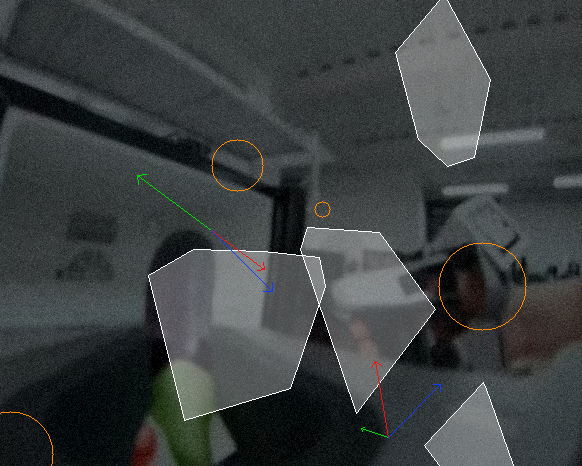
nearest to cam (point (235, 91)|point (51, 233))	point (51, 233)
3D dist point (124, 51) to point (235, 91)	55 centimeters
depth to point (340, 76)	261 centimeters
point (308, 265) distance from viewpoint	75 centimeters
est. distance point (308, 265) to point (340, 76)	247 centimeters
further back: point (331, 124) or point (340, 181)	point (340, 181)
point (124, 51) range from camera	83 centimeters
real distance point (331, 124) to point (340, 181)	186 centimeters
